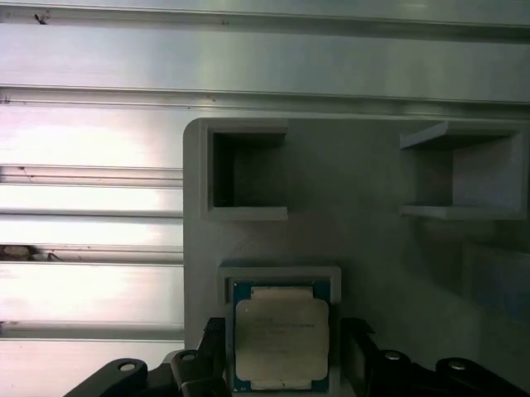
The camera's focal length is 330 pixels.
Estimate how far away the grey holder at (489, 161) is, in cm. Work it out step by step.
Physical size ≈ 3.7 cm
Edge pixels: (464, 123), (464, 219)
Apparent size = 219 - 123 = 96 px
Depth = focal length * physical size / apparent size = 330 * 3.7 / 96 = 12.7 cm
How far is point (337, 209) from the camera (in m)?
0.16
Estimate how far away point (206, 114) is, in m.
0.17
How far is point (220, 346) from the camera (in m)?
0.13
